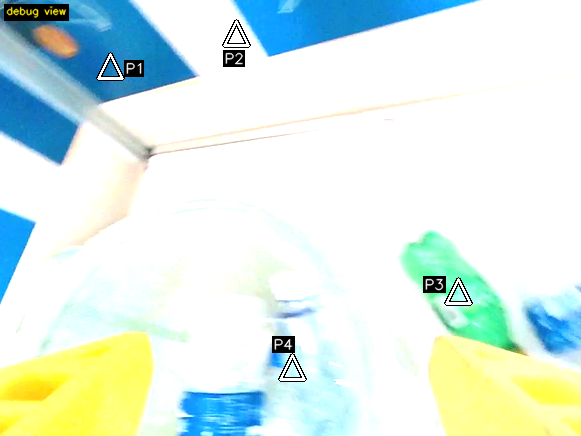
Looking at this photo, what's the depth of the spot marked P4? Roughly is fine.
28 centimeters.
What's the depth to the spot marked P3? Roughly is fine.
37 centimeters.
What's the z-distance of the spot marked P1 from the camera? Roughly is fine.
62 centimeters.
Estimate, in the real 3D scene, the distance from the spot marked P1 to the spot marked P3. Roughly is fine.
62 centimeters.
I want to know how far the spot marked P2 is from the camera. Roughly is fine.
51 centimeters.
